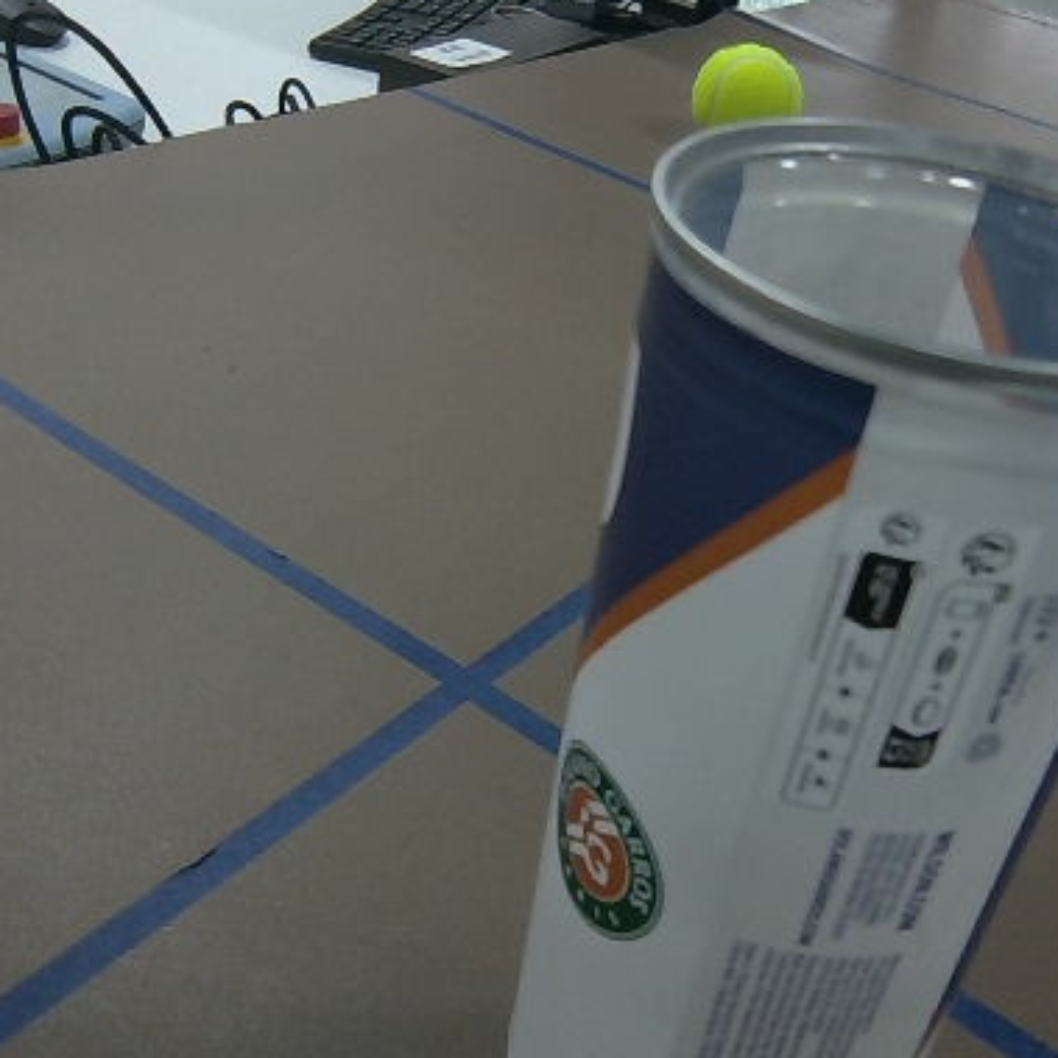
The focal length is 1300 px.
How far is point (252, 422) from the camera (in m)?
0.486
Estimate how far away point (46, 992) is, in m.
0.285
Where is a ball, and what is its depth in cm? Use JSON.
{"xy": [749, 79], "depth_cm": 79.4}
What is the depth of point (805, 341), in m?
0.133
